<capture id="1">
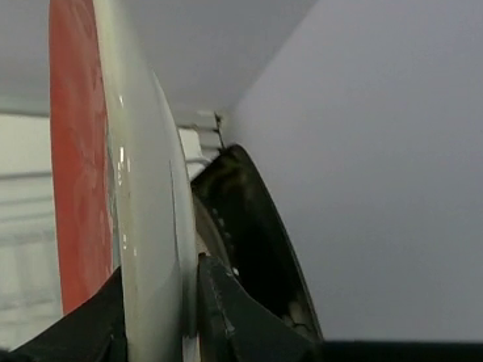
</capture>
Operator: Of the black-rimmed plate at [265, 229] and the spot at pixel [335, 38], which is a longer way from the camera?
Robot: The spot at pixel [335, 38]
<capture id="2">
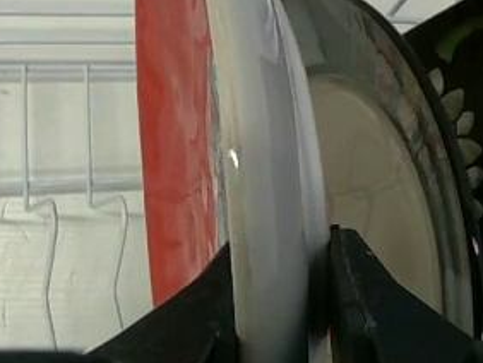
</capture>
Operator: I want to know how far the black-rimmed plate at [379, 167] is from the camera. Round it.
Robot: ~9 in
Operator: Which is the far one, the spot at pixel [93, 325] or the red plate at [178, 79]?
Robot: The spot at pixel [93, 325]
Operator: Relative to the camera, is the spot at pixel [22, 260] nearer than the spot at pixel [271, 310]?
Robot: No
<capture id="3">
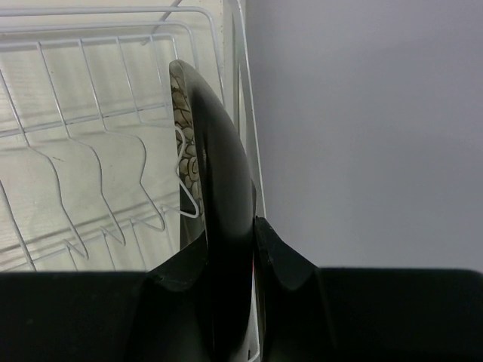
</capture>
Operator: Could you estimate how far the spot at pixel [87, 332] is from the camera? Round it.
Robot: ~1 in
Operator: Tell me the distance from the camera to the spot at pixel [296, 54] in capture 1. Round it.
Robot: ~24 in
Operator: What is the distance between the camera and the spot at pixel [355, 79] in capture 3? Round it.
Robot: ~11 in
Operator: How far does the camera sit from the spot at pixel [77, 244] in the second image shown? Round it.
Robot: ~15 in
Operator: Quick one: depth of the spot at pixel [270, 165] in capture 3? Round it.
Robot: ~16 in
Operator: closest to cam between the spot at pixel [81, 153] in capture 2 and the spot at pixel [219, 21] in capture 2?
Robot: The spot at pixel [219, 21] in capture 2
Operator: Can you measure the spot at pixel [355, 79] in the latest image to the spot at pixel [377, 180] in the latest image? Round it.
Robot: ~4 in
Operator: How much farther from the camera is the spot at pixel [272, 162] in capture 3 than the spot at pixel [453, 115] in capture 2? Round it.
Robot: 5 in
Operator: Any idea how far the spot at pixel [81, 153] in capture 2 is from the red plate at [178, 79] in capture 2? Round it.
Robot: ~7 in
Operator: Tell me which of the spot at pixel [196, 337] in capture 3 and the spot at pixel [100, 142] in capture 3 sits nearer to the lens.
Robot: The spot at pixel [196, 337] in capture 3
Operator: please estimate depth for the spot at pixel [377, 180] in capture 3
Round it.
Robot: ~11 in
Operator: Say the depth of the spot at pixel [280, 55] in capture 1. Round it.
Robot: ~25 in
